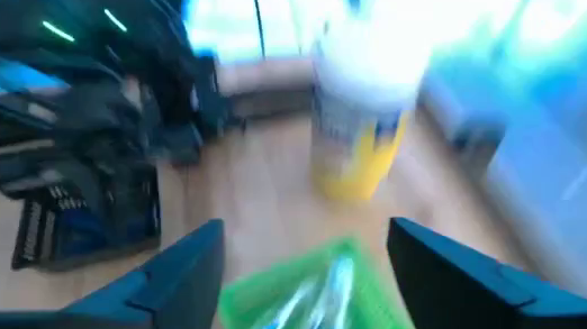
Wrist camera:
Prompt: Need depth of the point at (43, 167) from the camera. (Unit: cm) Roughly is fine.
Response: 29

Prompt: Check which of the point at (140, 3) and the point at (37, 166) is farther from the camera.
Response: point at (140, 3)

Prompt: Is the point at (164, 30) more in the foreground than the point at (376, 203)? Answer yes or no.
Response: yes

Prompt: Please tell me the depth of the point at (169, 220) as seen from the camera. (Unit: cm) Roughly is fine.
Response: 44

